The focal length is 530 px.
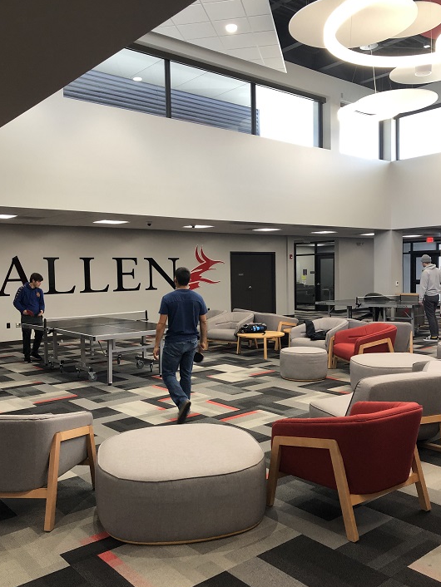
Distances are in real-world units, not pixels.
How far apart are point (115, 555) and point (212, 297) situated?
41.9 ft

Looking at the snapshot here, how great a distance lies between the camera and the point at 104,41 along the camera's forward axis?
2960 mm

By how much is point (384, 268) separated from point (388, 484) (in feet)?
42.6

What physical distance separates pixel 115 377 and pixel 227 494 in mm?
5422

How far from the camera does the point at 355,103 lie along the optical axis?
27.1 ft

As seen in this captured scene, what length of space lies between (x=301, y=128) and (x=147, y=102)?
4.60m

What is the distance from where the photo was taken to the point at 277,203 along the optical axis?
12.3 metres

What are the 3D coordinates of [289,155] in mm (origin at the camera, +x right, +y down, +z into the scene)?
(1606, -3240, 12556)

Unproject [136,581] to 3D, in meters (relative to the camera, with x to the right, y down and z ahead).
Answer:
(-0.43, 1.47, 2.68)

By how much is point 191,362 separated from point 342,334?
3510 millimetres

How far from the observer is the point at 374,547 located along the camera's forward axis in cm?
301

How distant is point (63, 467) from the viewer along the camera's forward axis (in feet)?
11.2

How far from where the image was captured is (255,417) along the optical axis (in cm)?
573

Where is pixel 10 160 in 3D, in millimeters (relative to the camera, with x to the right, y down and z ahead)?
(-3313, -2092, 8416)

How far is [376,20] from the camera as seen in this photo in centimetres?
645

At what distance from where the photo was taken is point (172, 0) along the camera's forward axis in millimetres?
2428

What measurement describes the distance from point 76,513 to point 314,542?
5.13 ft

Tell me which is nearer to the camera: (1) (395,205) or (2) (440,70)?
(2) (440,70)

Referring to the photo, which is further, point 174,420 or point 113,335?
point 113,335

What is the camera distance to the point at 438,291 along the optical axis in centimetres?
1172

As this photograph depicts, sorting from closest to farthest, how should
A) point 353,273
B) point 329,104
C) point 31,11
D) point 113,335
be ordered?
point 31,11 < point 113,335 < point 329,104 < point 353,273

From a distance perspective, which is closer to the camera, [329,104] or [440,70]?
[440,70]

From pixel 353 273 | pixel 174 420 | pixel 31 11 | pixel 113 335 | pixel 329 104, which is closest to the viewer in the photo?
pixel 31 11
